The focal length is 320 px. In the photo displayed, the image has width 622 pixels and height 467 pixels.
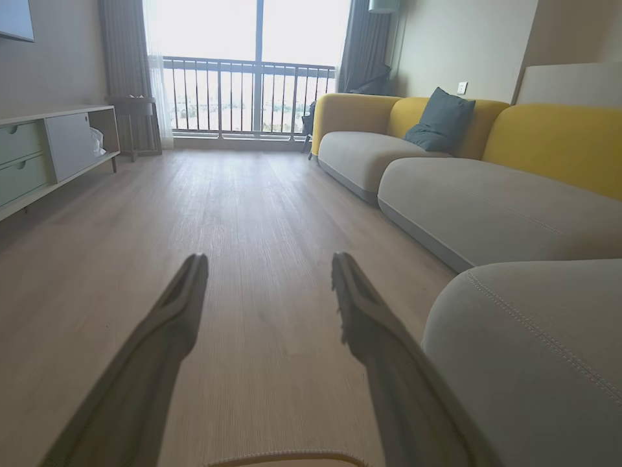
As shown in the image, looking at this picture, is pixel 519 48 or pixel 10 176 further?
pixel 519 48

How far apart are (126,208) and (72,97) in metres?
1.16

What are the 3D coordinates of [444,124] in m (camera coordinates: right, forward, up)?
(0.750, 1.844, 0.613)

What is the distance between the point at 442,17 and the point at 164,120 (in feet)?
8.01

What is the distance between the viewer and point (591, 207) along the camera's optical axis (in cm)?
97.4

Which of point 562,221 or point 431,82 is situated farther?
point 431,82

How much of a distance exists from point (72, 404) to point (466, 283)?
2.671ft

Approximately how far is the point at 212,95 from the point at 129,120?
0.94 m

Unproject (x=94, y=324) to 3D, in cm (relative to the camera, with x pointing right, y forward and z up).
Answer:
(-60.1, 83.0, -25.5)

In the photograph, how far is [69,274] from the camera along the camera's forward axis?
3.322 ft

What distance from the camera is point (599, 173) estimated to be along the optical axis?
1.21 meters

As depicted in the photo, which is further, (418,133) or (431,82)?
(431,82)

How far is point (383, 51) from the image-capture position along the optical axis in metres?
3.14

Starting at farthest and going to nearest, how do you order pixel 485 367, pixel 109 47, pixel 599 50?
1. pixel 109 47
2. pixel 599 50
3. pixel 485 367

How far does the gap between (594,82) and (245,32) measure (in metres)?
2.79

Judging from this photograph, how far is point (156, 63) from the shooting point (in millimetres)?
2656

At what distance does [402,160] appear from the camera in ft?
5.25

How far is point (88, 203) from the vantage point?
1596mm

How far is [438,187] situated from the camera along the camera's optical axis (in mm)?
1293

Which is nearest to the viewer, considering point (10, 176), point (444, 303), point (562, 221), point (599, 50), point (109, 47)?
point (444, 303)

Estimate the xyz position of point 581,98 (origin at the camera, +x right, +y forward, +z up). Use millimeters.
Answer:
(1204, 1456, 599)

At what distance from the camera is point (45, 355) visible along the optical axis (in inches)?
28.22

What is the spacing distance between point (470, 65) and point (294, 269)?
1.94 metres
